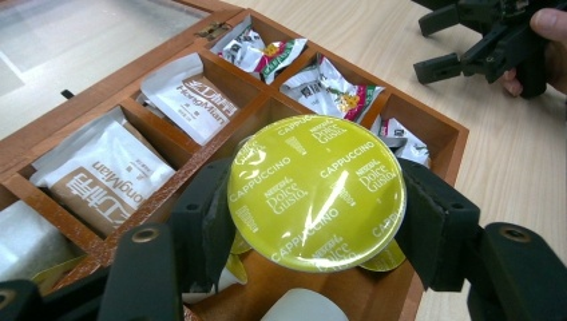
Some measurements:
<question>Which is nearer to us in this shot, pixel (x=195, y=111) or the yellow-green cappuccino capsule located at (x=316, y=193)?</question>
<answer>The yellow-green cappuccino capsule located at (x=316, y=193)</answer>
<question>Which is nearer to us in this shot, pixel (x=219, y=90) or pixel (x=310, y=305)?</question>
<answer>Pixel (x=310, y=305)</answer>
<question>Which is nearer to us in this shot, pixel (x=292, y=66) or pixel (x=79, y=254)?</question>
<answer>Pixel (x=79, y=254)</answer>
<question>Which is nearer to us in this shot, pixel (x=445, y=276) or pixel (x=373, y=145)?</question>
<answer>Pixel (x=445, y=276)</answer>
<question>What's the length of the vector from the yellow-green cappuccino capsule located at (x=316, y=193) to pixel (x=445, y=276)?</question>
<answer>Approx. 4.0 cm</answer>
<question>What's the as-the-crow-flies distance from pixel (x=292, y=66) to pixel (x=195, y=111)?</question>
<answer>Approx. 7.5 cm</answer>
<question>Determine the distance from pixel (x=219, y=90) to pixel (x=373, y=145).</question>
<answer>Approx. 13.9 cm</answer>
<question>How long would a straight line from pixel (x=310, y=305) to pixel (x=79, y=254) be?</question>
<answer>Approx. 11.0 cm</answer>
